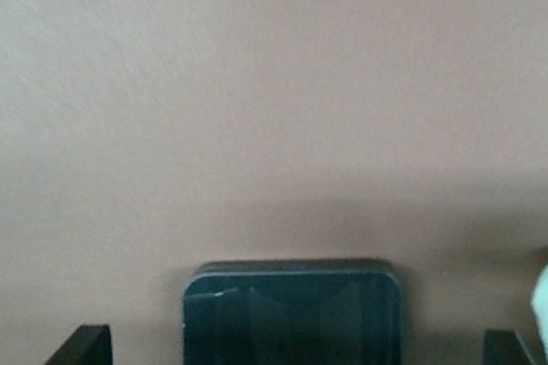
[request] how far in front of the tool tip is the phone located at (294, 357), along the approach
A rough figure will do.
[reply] 4 cm
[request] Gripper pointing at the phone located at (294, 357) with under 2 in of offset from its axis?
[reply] yes
